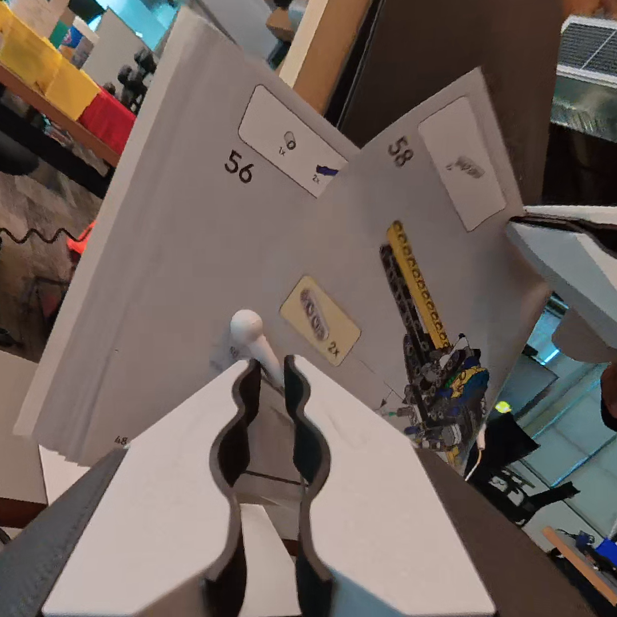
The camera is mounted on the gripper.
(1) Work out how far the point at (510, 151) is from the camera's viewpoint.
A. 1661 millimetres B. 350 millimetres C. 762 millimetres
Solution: B. 350 millimetres
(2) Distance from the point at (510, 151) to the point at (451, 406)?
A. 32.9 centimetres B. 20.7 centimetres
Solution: B. 20.7 centimetres
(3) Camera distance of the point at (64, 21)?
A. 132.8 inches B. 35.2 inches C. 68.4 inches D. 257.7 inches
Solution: C. 68.4 inches
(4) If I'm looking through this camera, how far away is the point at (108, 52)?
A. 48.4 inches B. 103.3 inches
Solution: B. 103.3 inches
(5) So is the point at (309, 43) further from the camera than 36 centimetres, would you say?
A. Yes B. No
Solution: B. No
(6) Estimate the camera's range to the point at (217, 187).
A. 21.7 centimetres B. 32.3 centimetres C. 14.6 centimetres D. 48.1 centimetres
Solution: C. 14.6 centimetres
